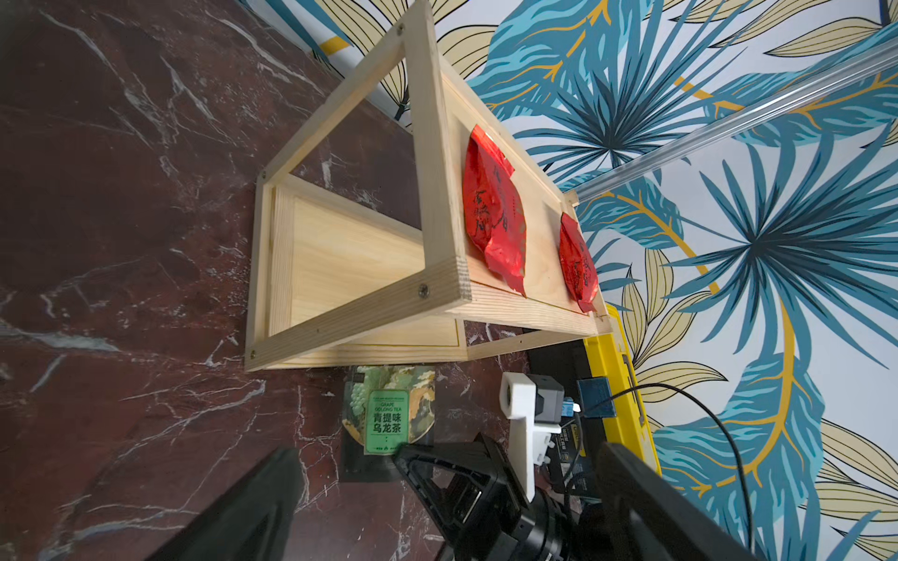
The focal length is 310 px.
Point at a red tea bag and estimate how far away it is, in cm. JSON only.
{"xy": [494, 211], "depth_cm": 19.0}
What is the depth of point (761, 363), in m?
0.625
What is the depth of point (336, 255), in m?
0.348
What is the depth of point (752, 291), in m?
0.650
